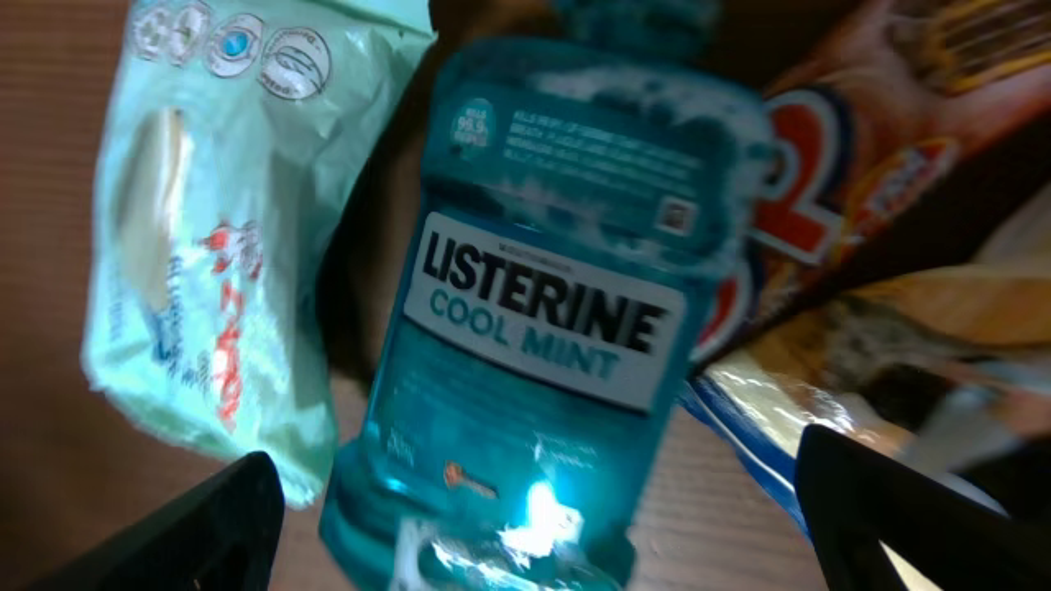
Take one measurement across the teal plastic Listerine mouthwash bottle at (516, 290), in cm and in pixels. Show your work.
Real size ≈ 6.3 cm
Edges: (405, 261), (694, 337)
Size in pixels = √((694 - 405)² + (337 - 261)²) = 299 px
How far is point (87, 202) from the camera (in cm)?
15.9
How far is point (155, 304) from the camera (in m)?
0.12
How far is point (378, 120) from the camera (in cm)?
11.2
